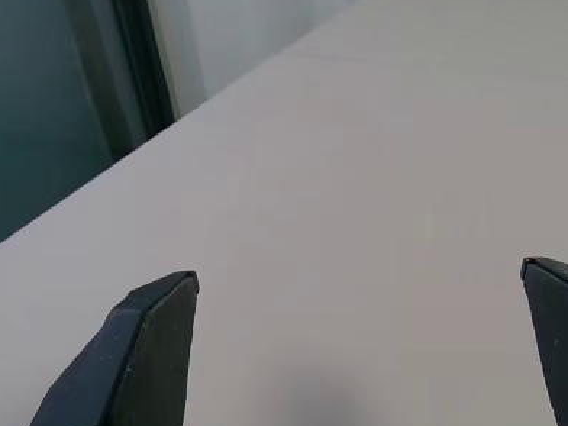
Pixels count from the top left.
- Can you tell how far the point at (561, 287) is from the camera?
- 100 millimetres
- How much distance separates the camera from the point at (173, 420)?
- 102 millimetres
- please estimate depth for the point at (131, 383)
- 85 millimetres
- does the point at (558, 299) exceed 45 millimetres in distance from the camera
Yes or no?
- yes
